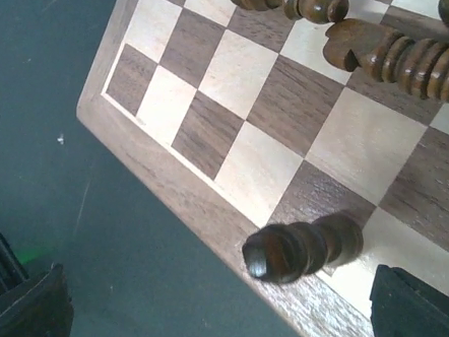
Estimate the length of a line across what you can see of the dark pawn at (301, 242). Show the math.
True size: about 1.4 cm
Opposite edges: (298, 223), (307, 274)
Size in the image = sqrt((307 - 298)^2 + (274 - 223)^2) = 52 px
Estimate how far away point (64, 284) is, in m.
0.093
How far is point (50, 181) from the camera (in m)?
0.299
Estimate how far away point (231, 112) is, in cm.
16.9
